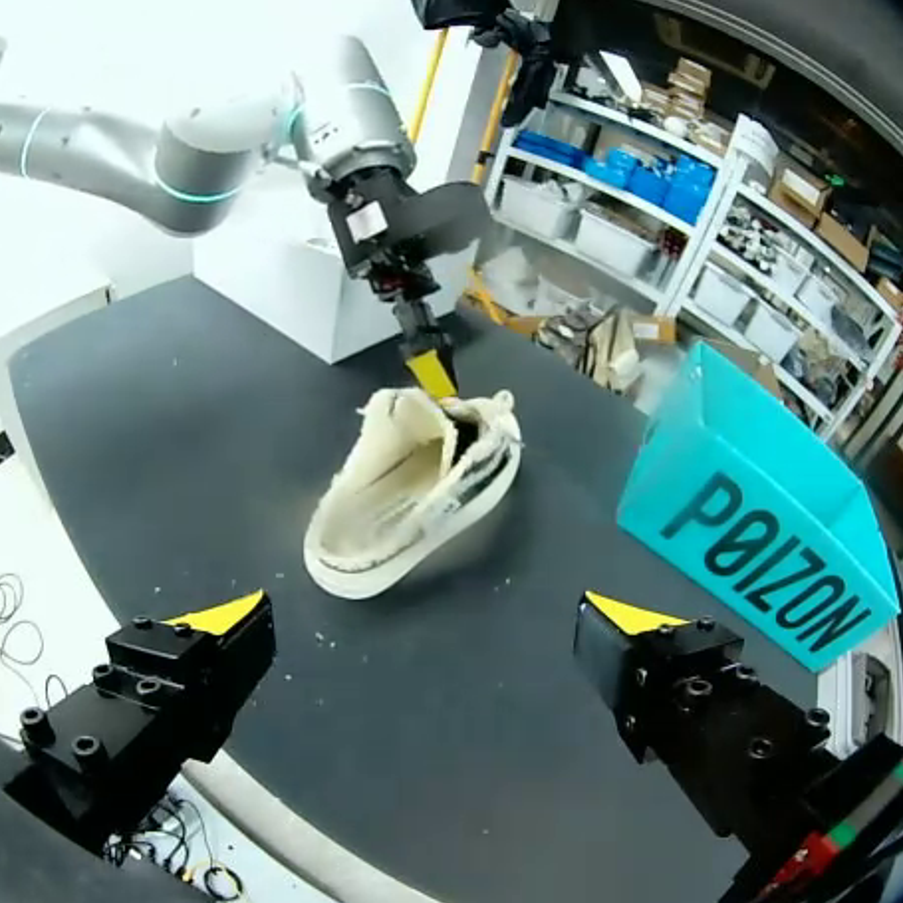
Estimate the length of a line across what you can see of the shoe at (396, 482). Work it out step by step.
Physical span ≈ 11.5 cm
Opposite edges: (346, 459), (479, 520)
Span in pixels = √((479 − 346)² + (520 − 459)²) = 146 px
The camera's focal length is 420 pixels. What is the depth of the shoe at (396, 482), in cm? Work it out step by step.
Distance = focal length × physical span / span in pixels = 420 × 11.5 / 146 = 33.1 cm
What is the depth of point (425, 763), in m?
0.228
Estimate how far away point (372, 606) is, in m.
0.306
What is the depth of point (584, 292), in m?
2.215
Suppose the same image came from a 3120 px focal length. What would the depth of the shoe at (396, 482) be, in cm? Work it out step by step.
Distance = focal length × physical span / span in pixels = 3120 × 11.5 / 146 = 245.8 cm
